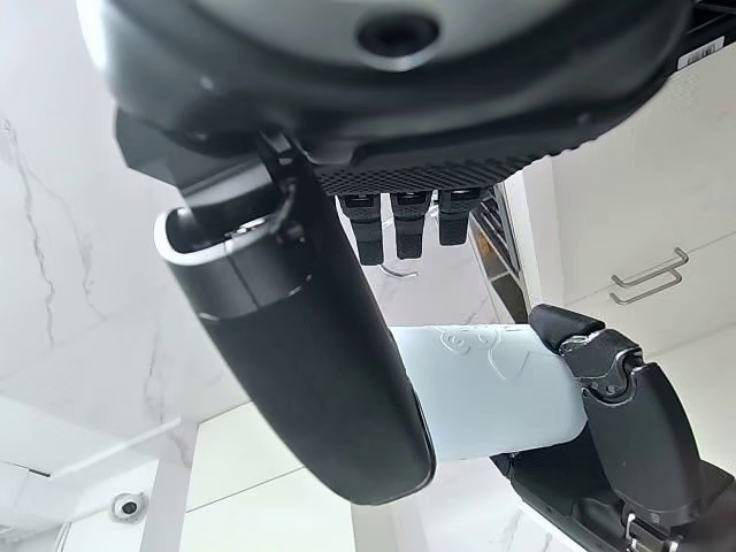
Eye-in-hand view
Pick the nearer of the surface at (700, 200) and the surface at (236, 18).
Answer: the surface at (236, 18)
For this photo, is the surface at (546, 66) or the surface at (68, 345) closer to the camera?
Answer: the surface at (546, 66)
How far into the scene is the surface at (309, 267), counting from the camera (centimeters)?
Answer: about 6.7 cm
How much distance separates the camera from the surface at (323, 260) (centimeters)?
Answer: about 6.9 cm
In the actual world, the surface at (68, 345) is how far from the surface at (309, 267) (centimeters)?
Answer: about 143.7 cm
Tell me how far into the scene the surface at (353, 361) sits, measured from the camera. Measure in centimeters.
Answer: about 7.6 cm
